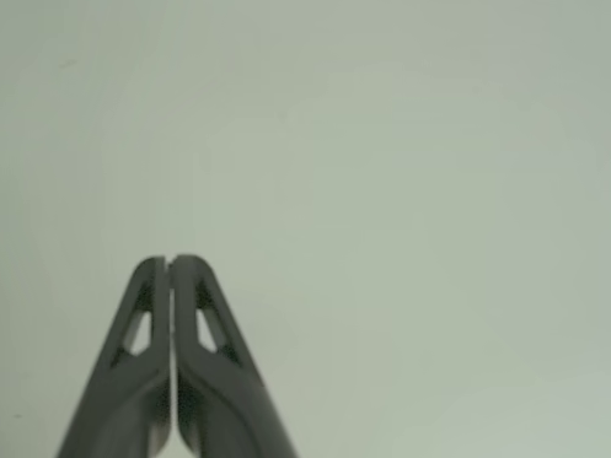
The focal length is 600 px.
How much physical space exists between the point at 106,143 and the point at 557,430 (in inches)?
31.30

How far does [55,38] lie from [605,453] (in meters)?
1.006

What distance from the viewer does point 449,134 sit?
736 mm

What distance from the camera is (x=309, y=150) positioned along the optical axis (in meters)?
0.710

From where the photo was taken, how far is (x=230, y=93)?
0.658 meters

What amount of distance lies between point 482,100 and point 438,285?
9.65 inches

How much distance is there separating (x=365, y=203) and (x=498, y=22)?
0.235 m

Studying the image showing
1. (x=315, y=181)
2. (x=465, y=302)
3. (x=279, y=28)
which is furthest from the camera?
(x=465, y=302)

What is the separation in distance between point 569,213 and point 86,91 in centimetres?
59.3

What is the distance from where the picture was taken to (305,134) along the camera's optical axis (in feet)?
2.296

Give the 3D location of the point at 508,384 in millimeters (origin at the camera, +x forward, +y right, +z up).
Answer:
(946, 280, -222)

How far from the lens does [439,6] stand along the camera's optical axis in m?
0.660

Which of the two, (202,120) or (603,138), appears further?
(603,138)

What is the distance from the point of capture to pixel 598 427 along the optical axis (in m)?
1.016

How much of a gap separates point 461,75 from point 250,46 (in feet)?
0.758

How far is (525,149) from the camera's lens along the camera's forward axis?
0.762m

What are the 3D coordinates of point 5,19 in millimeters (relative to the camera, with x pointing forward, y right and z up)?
(570, -305, 220)

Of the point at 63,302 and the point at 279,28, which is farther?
the point at 63,302

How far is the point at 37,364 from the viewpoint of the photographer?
79.5 centimetres

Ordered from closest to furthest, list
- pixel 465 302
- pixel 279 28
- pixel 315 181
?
pixel 279 28
pixel 315 181
pixel 465 302

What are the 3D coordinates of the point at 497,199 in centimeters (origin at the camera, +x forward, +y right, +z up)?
(78.9, 22.1, 3.6)

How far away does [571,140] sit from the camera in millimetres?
768
